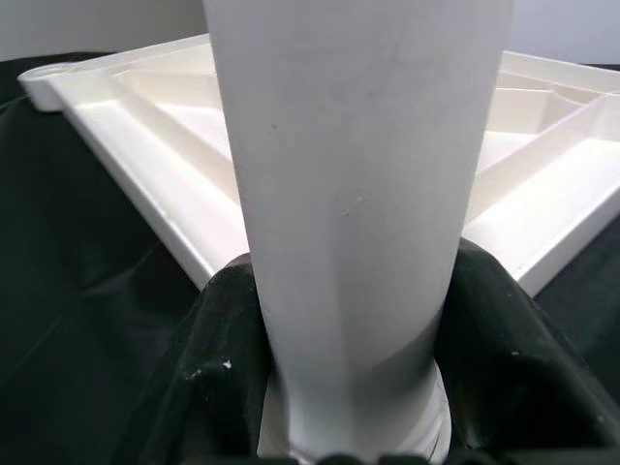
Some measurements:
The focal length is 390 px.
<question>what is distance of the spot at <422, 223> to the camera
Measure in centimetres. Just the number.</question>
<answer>5.4</answer>
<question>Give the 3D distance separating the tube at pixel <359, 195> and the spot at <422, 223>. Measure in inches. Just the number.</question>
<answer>0.4</answer>
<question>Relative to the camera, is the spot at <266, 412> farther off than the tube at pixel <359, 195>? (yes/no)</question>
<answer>yes</answer>
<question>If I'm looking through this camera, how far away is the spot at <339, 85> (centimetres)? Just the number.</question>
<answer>4.8</answer>
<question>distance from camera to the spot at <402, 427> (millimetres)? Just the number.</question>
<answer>77</answer>
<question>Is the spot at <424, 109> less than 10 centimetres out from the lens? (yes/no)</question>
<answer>yes</answer>
